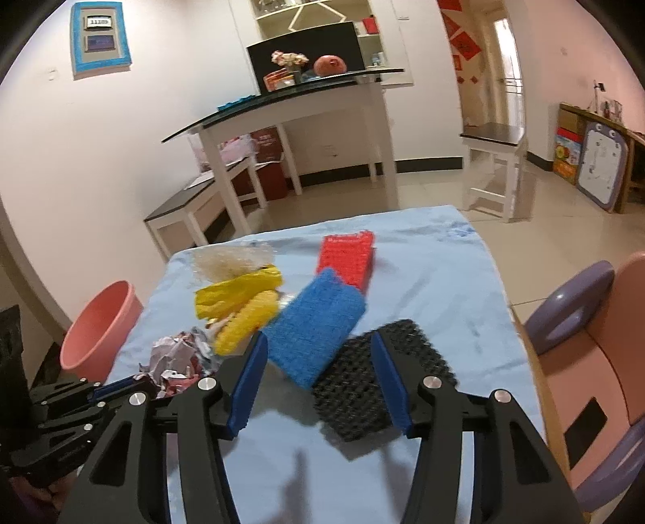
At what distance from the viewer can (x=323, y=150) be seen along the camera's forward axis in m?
1.80

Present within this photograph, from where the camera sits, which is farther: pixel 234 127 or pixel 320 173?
pixel 320 173

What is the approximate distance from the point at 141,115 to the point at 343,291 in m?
1.55

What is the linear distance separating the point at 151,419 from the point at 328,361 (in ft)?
0.42

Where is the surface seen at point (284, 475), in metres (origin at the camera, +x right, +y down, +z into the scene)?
(-0.027, 0.146, 0.136)

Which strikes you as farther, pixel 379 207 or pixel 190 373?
pixel 379 207

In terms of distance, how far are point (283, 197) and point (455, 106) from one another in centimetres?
163.2

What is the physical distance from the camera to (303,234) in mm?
360

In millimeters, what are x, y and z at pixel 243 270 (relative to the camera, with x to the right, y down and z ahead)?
(-78, -4, 239)

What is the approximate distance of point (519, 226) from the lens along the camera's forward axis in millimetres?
1021

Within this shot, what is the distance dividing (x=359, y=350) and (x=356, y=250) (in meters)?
0.13

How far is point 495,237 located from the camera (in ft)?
3.31

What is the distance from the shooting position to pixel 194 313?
0.30 m

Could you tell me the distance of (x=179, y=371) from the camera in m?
0.15

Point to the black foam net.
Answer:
(355,387)

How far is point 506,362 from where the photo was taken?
150 millimetres

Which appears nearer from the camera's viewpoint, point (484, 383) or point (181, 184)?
point (484, 383)

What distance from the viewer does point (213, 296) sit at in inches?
8.61
